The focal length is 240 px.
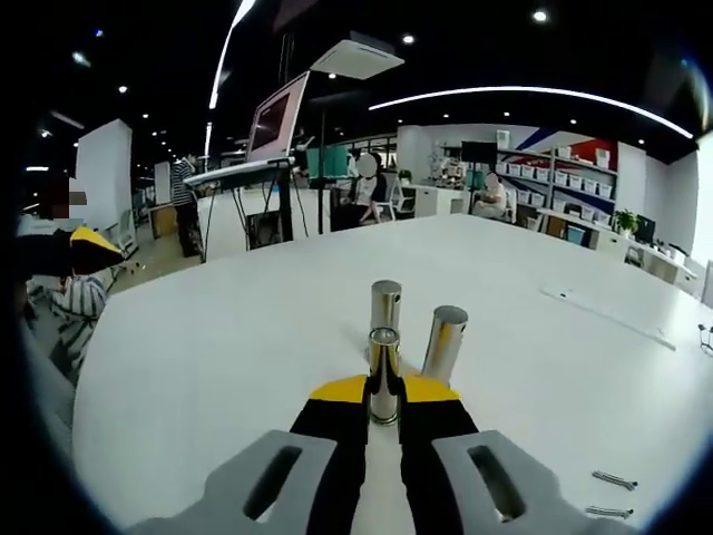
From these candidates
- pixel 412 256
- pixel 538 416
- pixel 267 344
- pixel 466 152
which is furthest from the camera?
pixel 466 152

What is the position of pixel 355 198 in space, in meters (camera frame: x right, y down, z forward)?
(-0.168, -0.795, 2.462)

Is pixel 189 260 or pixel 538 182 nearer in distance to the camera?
pixel 189 260

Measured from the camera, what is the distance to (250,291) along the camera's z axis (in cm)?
26.9

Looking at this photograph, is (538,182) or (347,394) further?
(538,182)

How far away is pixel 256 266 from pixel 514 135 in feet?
19.357

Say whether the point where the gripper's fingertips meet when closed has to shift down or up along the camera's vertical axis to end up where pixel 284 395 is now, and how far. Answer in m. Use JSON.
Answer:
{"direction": "down", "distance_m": 0.022}

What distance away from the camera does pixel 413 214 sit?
3.468m

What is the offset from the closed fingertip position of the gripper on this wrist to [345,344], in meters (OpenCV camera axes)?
(-0.026, -0.001, 0.067)

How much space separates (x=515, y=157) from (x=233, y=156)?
610.7cm

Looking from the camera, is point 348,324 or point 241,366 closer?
point 241,366

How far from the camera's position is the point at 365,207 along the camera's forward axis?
2.368m

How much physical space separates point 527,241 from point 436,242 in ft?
1.102

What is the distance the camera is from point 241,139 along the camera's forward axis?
12.855ft

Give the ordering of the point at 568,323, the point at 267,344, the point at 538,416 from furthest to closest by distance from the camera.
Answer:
1. the point at 568,323
2. the point at 267,344
3. the point at 538,416

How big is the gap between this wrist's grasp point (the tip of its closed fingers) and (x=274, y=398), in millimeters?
74

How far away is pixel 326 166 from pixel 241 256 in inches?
56.19

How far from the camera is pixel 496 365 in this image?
0.542ft

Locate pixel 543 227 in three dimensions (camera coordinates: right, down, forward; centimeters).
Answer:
(323.8, -84.2, 354.2)

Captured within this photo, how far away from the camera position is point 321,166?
159.3 centimetres

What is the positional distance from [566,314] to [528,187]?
16.349ft

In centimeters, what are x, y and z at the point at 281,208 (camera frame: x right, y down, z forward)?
(-28.6, -20.2, 69.2)

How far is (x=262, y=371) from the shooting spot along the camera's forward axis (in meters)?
0.154

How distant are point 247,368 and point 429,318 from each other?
0.176 m

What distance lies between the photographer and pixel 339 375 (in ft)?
0.524

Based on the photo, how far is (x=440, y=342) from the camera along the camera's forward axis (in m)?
0.123

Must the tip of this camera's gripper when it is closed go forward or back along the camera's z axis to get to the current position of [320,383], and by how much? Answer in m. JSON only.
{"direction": "forward", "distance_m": 0.025}
